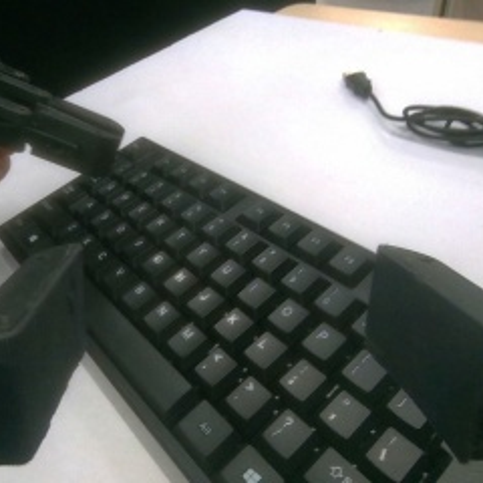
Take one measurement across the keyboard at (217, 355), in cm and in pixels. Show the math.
Real size ≈ 12.4 cm
Opposite edges: (139, 417), (358, 246)
Apparent size = √((358 - 139)² + (417 - 246)²) = 278 px
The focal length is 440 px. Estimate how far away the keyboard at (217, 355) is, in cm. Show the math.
Depth = focal length · real size / apparent size = 440 · 12.4 / 278 = 19.6 cm
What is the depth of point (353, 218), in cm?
25.2
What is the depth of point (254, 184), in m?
0.29
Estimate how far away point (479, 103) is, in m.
0.31
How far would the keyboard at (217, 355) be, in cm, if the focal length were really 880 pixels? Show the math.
Depth = focal length · real size / apparent size = 880 · 12.4 / 278 = 39.3 cm
